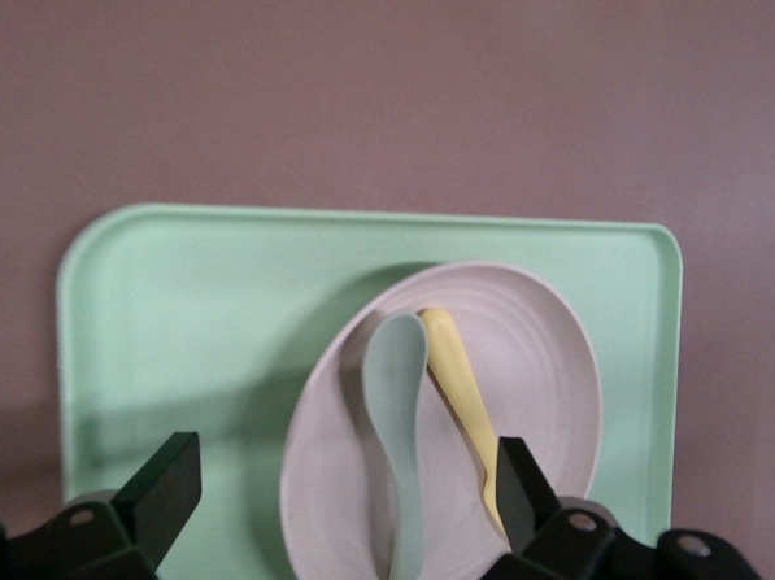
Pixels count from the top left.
The gripper must shift which way to line up with the plate near column 527, row 345, left or right?
right
Are the gripper fingertips closer than 5 cm to the tray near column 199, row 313?
no
sideways move needed to align with the spoon near column 397, row 345?
right: 1.8 cm
how far forward along the tool axis is the plate near column 527, row 345 relative to the finger tips
about 12.0 cm
Teleop check: in the wrist view, should I jog up or down to line up with the plate near column 527, row 345, and how far?
up: 1.1 cm
What's the remaining forward stroke to the spoon near column 397, row 345?
about 7.8 cm
